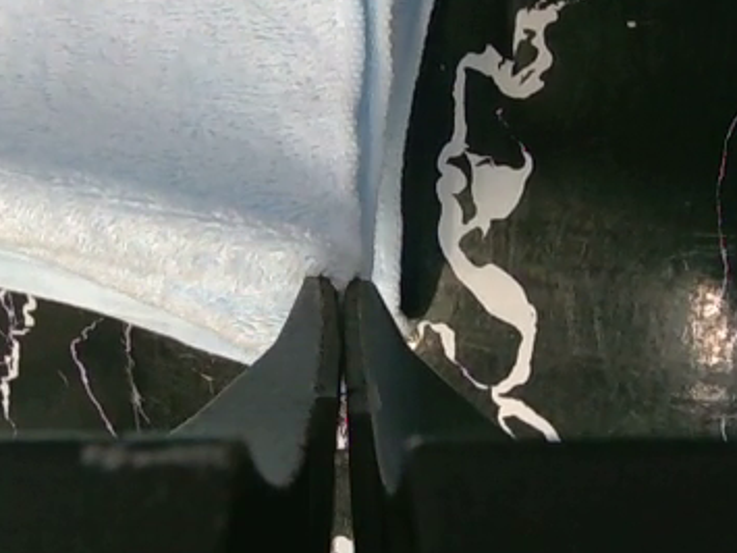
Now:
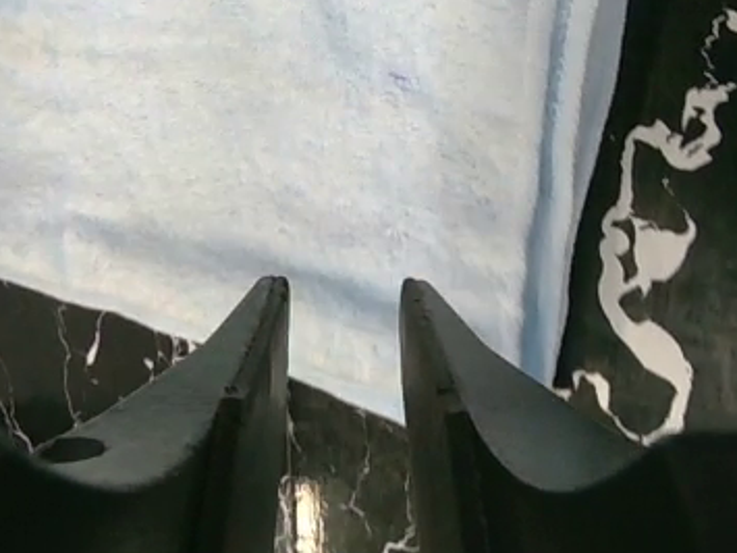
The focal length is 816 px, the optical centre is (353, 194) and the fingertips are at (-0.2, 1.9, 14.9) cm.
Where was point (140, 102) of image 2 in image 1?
out of view
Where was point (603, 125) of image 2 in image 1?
[427, 21]
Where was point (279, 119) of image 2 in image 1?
[86, 17]
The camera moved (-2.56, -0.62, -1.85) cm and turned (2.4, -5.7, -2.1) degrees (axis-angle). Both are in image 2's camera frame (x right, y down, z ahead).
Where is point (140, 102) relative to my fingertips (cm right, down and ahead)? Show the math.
In image 1: out of view, so can't triangulate
Estimated depth ≈ 26.9 cm
Right of the camera = (x - centre x) × depth / focal length = (140 - 353) × 26.9 / 816 = -7.0 cm
Down from the camera = (y - centre y) × depth / focal length = (102 - 194) × 26.9 / 816 = -3.0 cm
Offset = (right, down, depth) - fingertips = (-7.0, -3.0, 26.9) - (-0.2, 1.9, 14.9) = (-6.8, -4.9, 12.0) cm
Between the fingers? no
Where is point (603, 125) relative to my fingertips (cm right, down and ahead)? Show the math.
In image 1: (427, 21)
Lens distortion: small
With the camera's turn undone = (427, 21) rotated by (-2.4, 5.7, 2.1) degrees = (515, 59)
Shift in x = 515 - 603 = -88 px
Pixels from centre = 515 - 353 = 162 px
Depth = (focal length × move right - pixels from centre × move ahead) / shift = (816 × (-2.56) - 162 × (-1.85)) / (-88) = (-2088.96 - (-299.7)) / (-88) = -1789.26 / (-88) = 20.3 cm
Right of the camera = (x - centre x) × depth / focal length = (603 - 353) × 20.3 / 816 = 6.2 cm
Down from the camera = (y - centre y) × depth / focal length = (125 - 194) × 20.3 / 816 = -1.7 cm
Offset = (right, down, depth) - fingertips = (6.2, -1.7, 20.3) - (-0.2, 1.9, 14.9) = (6.4, -3.6, 5.4) cm
Between the fingers? no
